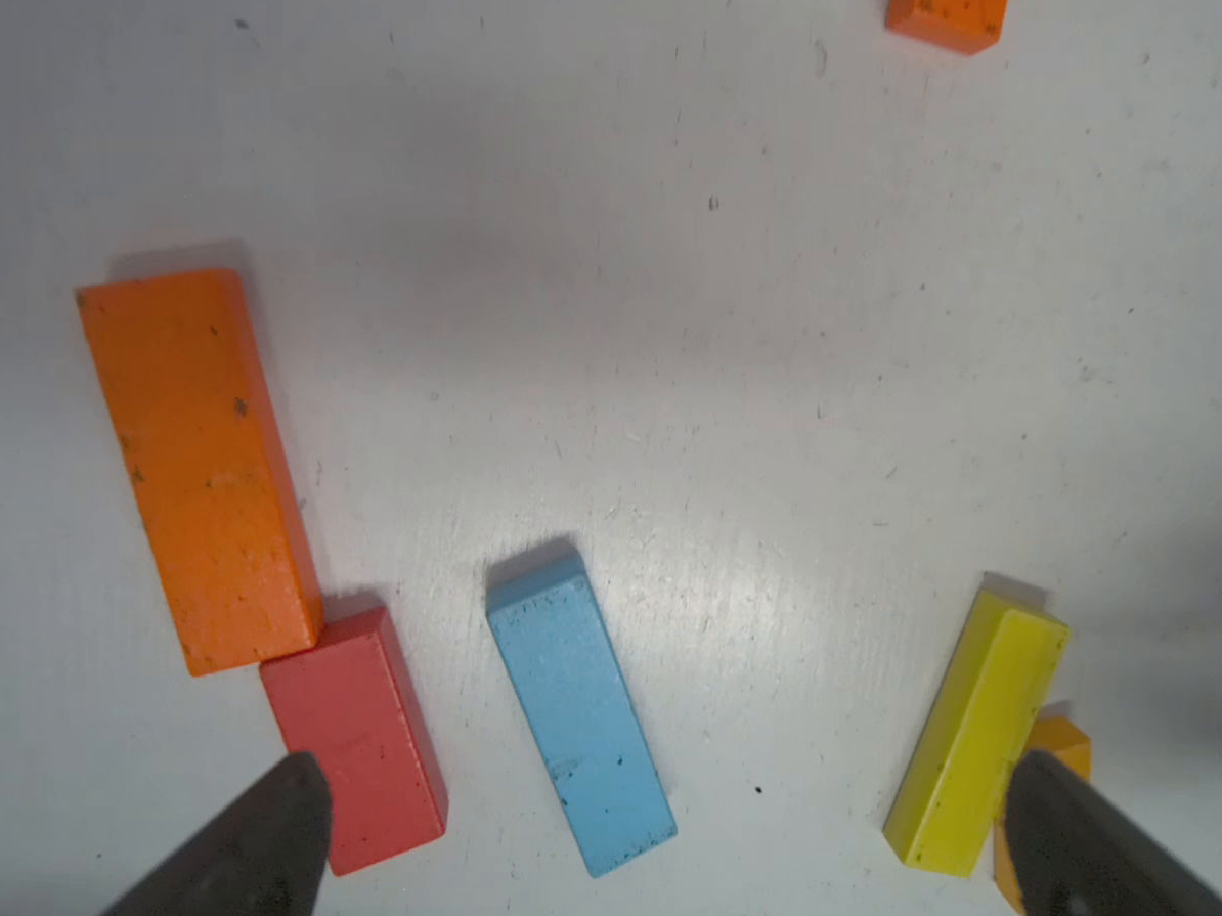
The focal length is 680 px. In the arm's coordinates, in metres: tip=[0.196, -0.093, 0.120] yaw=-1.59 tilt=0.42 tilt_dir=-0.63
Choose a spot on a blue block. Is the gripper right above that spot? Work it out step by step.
Blue block: at (547, 623)
Where the gripper would land: (536, 516)
Gap right in the picture ≈ 0.000 m
Gap up in the picture ≈ -0.025 m
Picture right, in the arm's axes = (cos(yaw), sin(yaw)) = (cos(-1.59), sin(-1.59)) = (-0.019, -1.000)
Picture up, in the arm's axes = (-sin(yaw), cos(yaw)) = (1.000, -0.019)
Move = gap right × picture right + gap up × picture up = 0.000 × (-0.019, -1.000) + (-0.025) × (1.000, -0.019) = (-0.025, 0.000) m
Target = tip + move = (0.196, -0.093) + (-0.025, 0.000) = (0.171, -0.093) m
Length of the move = √((-0.025)² + 0.000²) = 0.025 m
Lined up (within 0.02 m)? 0.025 ≥ 0.02, so no
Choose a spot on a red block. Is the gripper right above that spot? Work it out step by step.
Red block: at (342, 691)
Where the gripper would land: (536, 516)
Gap right in the picture ≈ -0.053 m
Gap up in the picture ≈ -0.037 m
Picture right, in the arm's axes = (cos(yaw), sin(yaw)) = (cos(-1.59), sin(-1.59)) = (-0.019, -1.000)
Picture up, in the arm's axes = (-sin(yaw), cos(yaw)) = (1.000, -0.019)
Move = gap right × picture right + gap up × picture up = -0.053 × (-0.019, -1.000) + (-0.037) × (1.000, -0.019) = (-0.036, 0.054) m
Target = tip + move = (0.196, -0.093) + (-0.036, 0.054) = (0.160, -0.039) m
Length of the move = √((-0.036)² + 0.054²) = 0.065 m
Lined up (within 0.02 m)? 0.065 ≥ 0.02, so no
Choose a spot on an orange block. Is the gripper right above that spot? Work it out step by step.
Orange block: at (171, 337)
Where the gripper would land: (536, 516)
Gap right in the picture ≈ -0.085 m
Gap up in the picture ≈ 0.051 m
Picture right, in the arm's axes = (cos(yaw), sin(yaw)) = (cos(-1.59), sin(-1.59)) = (-0.019, -1.000)
Picture up, in the arm's axes = (-sin(yaw), cos(yaw)) = (1.000, -0.019)
Move = gap right × picture right + gap up × picture up = -0.085 × (-0.019, -1.000) + 0.051 × (1.000, -0.019) = (0.053, 0.084) m
Target = tip + move = (0.196, -0.093) + (0.053, 0.084) = (0.249, -0.009) m
Length of the move = √(0.053² + 0.084²) = 0.099 m
Lined up (within 0.02 m)? 0.099 ≥ 0.02, so no
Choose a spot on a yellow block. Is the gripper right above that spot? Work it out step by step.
Yellow block: at (1010, 649)
Where the gripper would land: (536, 516)
Gap right in the picture ≈ 0.154 m
Gap up in the picture ≈ -0.051 m
Picture right, in the arm's axes = (cos(yaw), sin(yaw)) = (cos(-1.59), sin(-1.59)) = (-0.019, -1.000)
Picture up, in the arm's axes = (-sin(yaw), cos(yaw)) = (1.000, -0.019)
Move = gap right × picture right + gap up × picture up = 0.154 × (-0.019, -1.000) + (-0.051) × (1.000, -0.019) = (-0.054, -0.153) m
Target = tip + move = (0.196, -0.093) + (-0.054, -0.153) = (0.142, -0.246) m
Length of the move = √((-0.054)² + (-0.153)²) = 0.162 m
Lined up (within 0.02 m)? 0.162 ≥ 0.02, so no
